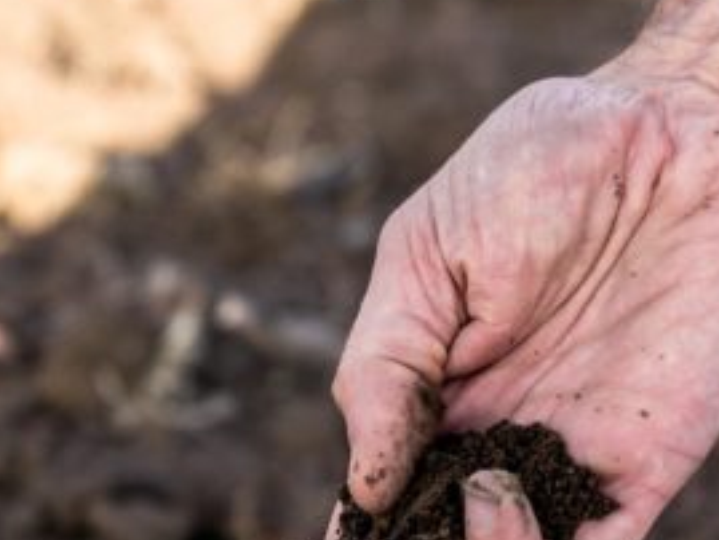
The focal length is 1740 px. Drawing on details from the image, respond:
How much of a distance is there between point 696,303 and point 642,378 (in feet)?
0.33

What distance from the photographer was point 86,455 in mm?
2598

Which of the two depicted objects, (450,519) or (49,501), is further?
(49,501)

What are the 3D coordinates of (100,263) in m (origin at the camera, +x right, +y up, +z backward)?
(-0.45, 0.01, -3.02)

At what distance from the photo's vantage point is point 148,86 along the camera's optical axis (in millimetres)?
3625

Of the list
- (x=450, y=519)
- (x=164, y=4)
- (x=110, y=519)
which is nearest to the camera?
(x=450, y=519)

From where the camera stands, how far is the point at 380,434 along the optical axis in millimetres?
1794

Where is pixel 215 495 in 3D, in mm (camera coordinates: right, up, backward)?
(-213, -334, -2546)

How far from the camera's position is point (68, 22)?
3795mm

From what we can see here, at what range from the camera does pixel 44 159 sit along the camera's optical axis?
324 centimetres

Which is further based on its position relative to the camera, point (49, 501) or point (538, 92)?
point (49, 501)

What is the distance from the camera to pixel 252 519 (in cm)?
245

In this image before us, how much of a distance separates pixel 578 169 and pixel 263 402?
966mm

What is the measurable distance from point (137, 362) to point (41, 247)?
1.42 feet

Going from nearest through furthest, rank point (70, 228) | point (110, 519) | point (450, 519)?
point (450, 519)
point (110, 519)
point (70, 228)

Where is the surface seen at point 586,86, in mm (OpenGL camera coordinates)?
(252, 203, -1975)

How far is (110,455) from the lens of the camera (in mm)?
2602

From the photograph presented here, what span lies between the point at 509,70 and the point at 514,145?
6.07 ft

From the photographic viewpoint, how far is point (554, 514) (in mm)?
1753

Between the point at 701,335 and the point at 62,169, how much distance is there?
1.70 m

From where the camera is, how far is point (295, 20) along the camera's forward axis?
12.8 feet

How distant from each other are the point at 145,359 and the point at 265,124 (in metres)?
0.90

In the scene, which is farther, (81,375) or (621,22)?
(621,22)
